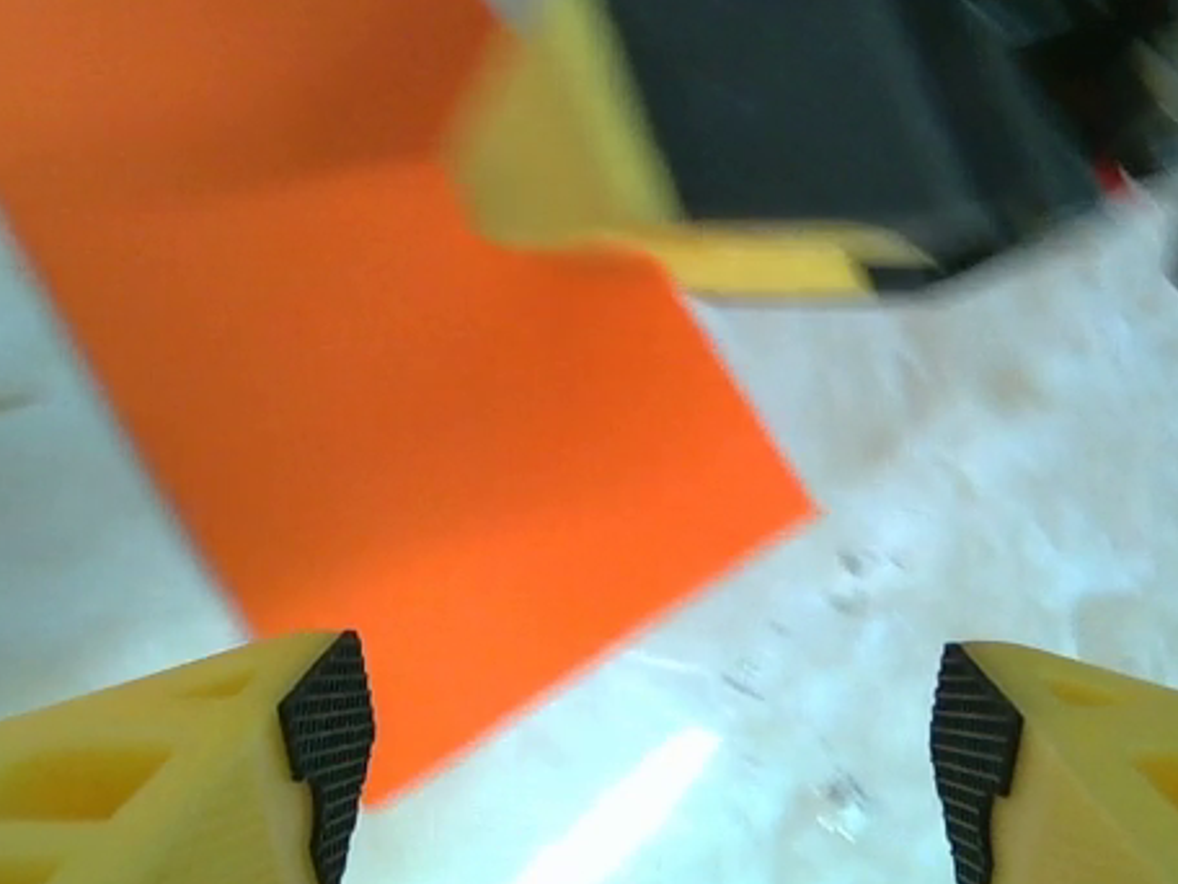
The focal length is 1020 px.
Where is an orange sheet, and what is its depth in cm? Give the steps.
Pixel: (192, 24)
Opposite edges: (76, 332), (469, 79)
Apparent size = sqrt((469 - 76)**2 + (332 - 79)**2) = 467 px
Physical size ~ 10.0 cm
Depth = focal length * physical size / apparent size = 1020 * 10.0 / 467 = 21.8 cm
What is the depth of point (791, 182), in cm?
11.8
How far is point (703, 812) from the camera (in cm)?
21.8
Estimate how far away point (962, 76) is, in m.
0.12
